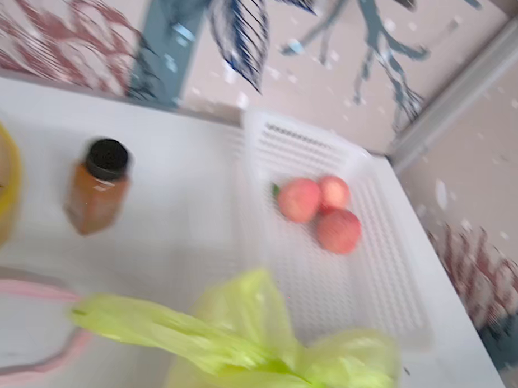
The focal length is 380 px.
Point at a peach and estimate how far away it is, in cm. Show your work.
Position in the image: (337, 226)
Endpoints: (316, 231), (360, 231)
Span in the image = 360 - 316 = 44 px
Actual span ≈ 6.9 cm
Distance = focal length * actual span / span in the image = 380 * 6.9 / 44 = 59.6 cm
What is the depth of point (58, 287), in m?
0.38
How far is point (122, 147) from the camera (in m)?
0.38
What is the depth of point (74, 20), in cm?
50.4
